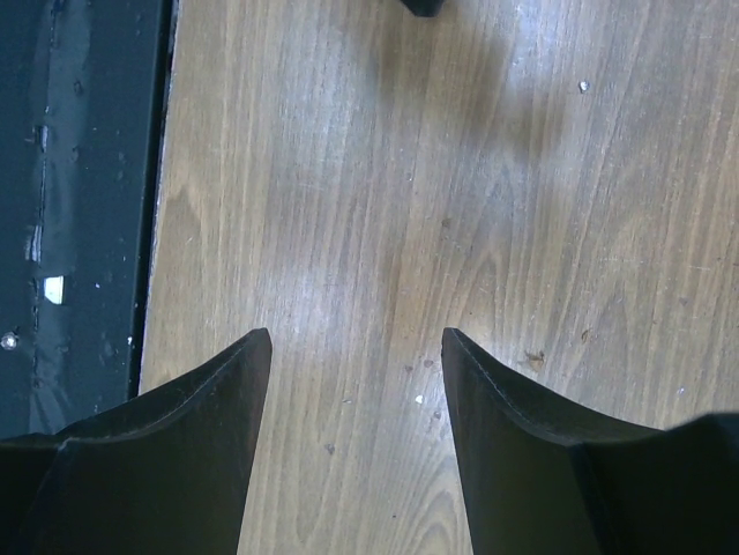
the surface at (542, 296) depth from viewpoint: 23.1 cm
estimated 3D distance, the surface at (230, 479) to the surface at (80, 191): 22.6 cm
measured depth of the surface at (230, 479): 10.7 cm
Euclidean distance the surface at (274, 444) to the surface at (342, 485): 4.5 cm
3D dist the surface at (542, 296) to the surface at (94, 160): 25.8 cm
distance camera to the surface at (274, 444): 26.1 cm
